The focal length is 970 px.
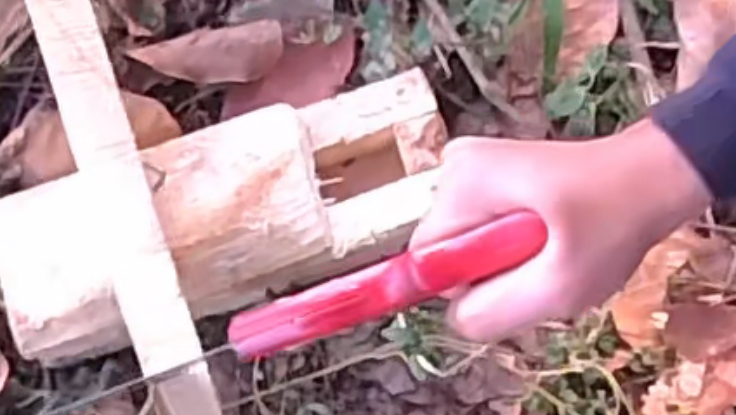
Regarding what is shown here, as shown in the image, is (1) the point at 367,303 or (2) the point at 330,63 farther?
(2) the point at 330,63

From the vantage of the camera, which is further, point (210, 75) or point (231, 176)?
point (210, 75)

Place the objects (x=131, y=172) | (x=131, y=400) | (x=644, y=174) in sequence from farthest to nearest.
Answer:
(x=131, y=400) → (x=131, y=172) → (x=644, y=174)

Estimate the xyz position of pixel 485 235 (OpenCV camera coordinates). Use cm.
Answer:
(4.5, 1.1, 37.7)

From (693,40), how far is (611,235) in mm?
253

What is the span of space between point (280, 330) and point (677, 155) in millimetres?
172

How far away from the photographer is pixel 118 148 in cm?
51.4

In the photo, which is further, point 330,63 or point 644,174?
point 330,63

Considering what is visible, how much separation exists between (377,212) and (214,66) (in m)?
0.152

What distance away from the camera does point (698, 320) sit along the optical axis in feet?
1.800

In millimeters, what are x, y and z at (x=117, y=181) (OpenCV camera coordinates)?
(-132, -14, 513)

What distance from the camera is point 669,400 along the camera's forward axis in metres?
0.530

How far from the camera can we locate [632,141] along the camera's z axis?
1.262ft

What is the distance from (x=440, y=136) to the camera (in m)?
0.559

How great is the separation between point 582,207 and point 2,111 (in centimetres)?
43.0

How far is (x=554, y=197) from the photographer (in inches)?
14.56

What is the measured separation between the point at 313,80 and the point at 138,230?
163mm

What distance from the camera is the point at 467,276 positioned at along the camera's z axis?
0.378 meters

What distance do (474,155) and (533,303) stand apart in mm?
62

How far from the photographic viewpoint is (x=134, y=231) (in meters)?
0.508

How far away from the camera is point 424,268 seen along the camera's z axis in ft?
1.254

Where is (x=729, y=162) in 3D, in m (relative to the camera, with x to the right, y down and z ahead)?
(0.138, -0.017, 0.371)

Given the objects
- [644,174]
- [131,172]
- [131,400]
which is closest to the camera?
[644,174]
